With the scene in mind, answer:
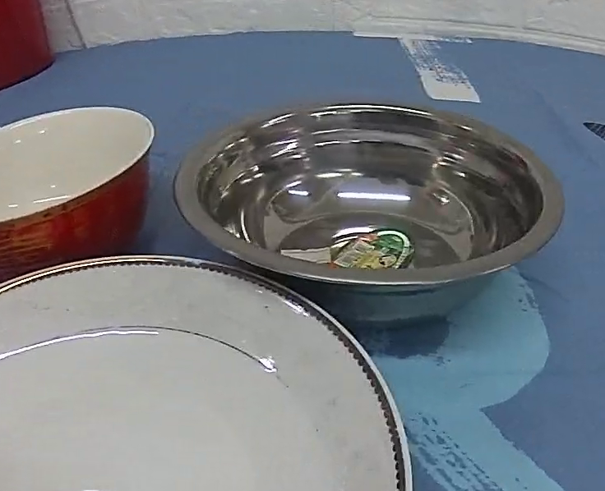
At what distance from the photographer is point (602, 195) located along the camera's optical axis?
320 mm

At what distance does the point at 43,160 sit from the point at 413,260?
7.25 inches

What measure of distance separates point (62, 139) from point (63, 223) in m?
0.097

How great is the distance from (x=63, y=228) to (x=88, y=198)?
1.4 cm

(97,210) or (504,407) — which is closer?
(504,407)

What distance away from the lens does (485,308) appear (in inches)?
9.36

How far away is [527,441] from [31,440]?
153 mm

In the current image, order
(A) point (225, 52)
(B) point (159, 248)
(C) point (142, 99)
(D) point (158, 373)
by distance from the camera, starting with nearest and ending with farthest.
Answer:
(D) point (158, 373)
(B) point (159, 248)
(C) point (142, 99)
(A) point (225, 52)

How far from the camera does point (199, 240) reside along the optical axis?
280 millimetres

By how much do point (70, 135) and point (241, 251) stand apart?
159 mm

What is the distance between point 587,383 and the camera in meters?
0.202

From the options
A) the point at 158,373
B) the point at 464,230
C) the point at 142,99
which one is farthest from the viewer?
the point at 142,99

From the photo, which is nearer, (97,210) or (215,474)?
(215,474)

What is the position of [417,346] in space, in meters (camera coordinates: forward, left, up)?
(0.220, -0.042, -0.036)

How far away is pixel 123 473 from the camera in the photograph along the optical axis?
0.489 ft

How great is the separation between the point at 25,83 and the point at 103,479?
51.1 centimetres

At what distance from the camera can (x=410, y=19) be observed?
0.605m

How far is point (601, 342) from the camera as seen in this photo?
0.220 m

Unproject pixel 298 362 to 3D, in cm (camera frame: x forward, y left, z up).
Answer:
(16.5, 0.1, -3.2)

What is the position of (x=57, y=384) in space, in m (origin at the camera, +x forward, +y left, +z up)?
(0.171, 0.074, -0.040)

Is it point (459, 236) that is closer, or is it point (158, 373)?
point (158, 373)

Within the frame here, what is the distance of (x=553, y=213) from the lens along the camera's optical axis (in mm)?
212

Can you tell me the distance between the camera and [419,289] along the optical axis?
0.604ft
